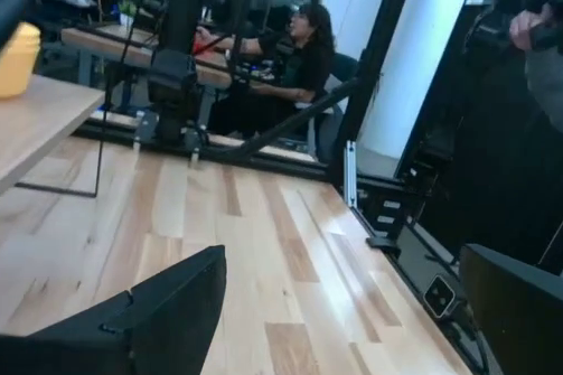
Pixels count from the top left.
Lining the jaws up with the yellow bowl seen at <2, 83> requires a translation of 28.2 centimeters left and 4.5 centimeters up.
